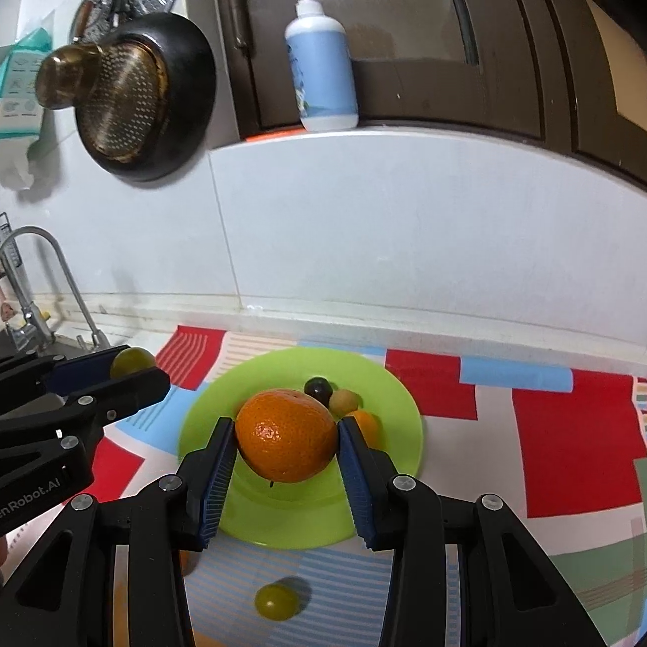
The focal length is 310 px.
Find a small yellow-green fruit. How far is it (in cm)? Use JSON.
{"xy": [276, 601], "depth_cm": 14.2}
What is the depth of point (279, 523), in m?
0.198
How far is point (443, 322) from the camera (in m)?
0.303
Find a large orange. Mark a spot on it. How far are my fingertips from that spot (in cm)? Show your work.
Where the fingertips would meet: pixel (288, 426), depth ≈ 12.9 cm
Large orange: pixel (286, 435), depth ≈ 10.4 cm
Forward = object depth - fingertip depth = 10.4 - 12.9 = -2.5 cm
Right of the fingertips ≈ -0.1 cm
Down from the fingertips ≈ -0.4 cm
Distance = sqrt(forward^2 + right^2 + down^2) = sqrt((-2.5)^2 + (-0.1)^2 + (-0.4)^2) = 2.5 cm
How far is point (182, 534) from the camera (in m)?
0.063
